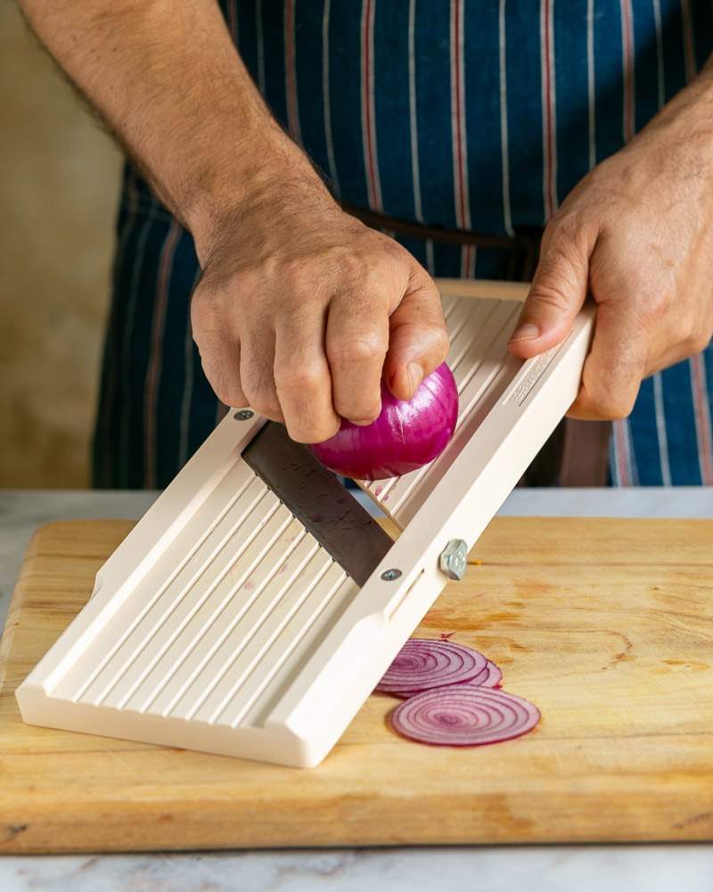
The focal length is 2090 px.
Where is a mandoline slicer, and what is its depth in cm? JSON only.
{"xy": [302, 570], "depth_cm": 91.6}
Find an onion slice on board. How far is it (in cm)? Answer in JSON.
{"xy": [463, 716], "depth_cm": 89.3}
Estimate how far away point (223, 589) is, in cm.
91.8
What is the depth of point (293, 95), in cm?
118.1
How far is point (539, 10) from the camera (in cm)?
113.2
